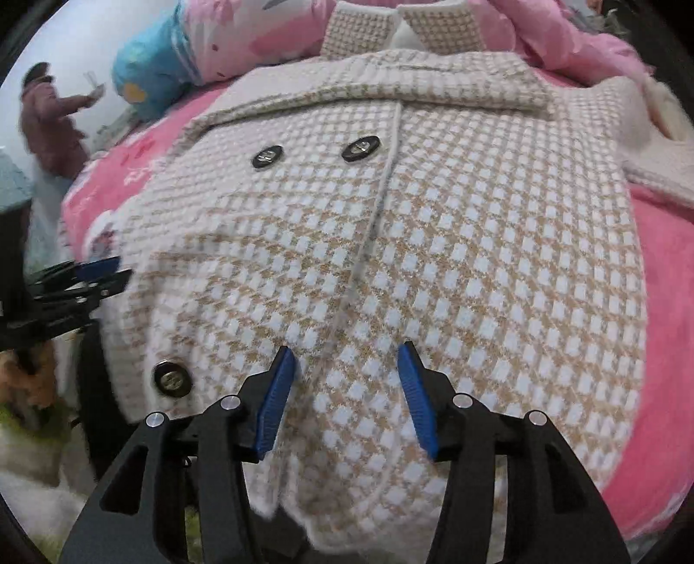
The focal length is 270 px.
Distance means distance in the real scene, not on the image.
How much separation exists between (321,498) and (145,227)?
0.265 metres

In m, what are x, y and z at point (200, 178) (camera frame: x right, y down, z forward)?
(-0.139, -0.105, 0.217)

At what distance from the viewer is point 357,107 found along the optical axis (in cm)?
19.3

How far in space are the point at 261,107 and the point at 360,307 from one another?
0.262m

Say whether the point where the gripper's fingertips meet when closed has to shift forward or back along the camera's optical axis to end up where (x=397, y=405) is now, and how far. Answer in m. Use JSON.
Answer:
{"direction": "back", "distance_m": 0.030}

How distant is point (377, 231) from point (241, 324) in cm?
8.4

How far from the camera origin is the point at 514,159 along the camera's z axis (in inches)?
5.34

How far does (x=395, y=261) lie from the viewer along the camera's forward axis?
4.88 inches

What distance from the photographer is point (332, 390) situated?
0.356 ft

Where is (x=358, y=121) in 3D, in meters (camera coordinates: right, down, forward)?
(0.011, -0.130, 0.181)

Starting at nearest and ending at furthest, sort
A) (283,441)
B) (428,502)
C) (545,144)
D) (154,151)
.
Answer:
(428,502) < (283,441) < (545,144) < (154,151)

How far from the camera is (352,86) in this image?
0.636 ft

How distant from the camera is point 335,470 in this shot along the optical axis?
9.6 centimetres

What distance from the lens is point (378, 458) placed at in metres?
0.094

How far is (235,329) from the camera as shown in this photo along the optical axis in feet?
0.429

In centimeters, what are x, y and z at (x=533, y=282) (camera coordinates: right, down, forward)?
(8.8, -0.2, 10.2)

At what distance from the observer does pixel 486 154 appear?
14.3cm

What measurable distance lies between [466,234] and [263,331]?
0.111m

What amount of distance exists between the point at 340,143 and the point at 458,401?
6.91 inches

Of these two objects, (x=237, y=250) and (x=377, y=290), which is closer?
(x=377, y=290)

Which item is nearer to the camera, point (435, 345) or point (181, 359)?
point (435, 345)

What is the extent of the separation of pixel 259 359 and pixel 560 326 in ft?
0.462

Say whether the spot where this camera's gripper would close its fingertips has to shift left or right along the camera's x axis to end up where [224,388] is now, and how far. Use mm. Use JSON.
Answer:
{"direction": "left", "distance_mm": 63}

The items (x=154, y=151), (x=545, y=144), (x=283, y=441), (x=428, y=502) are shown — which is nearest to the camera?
(x=428, y=502)

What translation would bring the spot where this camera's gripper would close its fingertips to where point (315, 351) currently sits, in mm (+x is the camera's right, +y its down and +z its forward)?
(-14, -8, -14)

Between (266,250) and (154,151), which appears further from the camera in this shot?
(154,151)

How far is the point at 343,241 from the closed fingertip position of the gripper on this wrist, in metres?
0.059
